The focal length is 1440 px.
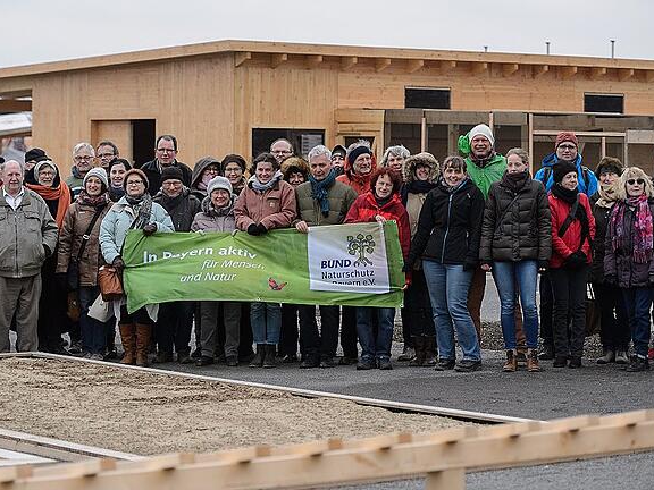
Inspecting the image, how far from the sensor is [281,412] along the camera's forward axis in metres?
9.92

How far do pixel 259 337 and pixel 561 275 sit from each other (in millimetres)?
2860

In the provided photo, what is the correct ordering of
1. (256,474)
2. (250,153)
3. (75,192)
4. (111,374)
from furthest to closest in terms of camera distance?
(250,153) > (75,192) > (111,374) > (256,474)

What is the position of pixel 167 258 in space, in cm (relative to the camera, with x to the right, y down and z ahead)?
(-153, 13, 1379)

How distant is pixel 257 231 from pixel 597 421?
8.50 m

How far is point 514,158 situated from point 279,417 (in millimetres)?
4102

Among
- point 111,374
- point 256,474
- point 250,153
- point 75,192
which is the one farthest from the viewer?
point 250,153

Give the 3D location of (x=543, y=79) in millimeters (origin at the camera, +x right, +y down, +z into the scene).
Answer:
(4292, -3280, 28716)

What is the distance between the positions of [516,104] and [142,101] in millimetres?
7348

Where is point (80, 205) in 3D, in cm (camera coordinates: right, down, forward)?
(-241, -38, 1399)

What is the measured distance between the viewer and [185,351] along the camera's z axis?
13919mm

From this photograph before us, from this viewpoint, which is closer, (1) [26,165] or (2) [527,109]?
(1) [26,165]

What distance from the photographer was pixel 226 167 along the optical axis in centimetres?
1441

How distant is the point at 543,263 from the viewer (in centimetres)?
1296

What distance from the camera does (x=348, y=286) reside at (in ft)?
44.0

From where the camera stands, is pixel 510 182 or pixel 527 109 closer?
pixel 510 182

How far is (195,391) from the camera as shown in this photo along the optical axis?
1108 centimetres

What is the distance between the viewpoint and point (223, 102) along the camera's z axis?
25.0 m

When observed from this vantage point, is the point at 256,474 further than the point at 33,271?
No

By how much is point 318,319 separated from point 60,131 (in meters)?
12.1

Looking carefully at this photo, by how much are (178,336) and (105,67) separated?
1433 centimetres

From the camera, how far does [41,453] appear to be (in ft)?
27.3

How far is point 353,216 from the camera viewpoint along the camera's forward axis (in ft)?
44.2
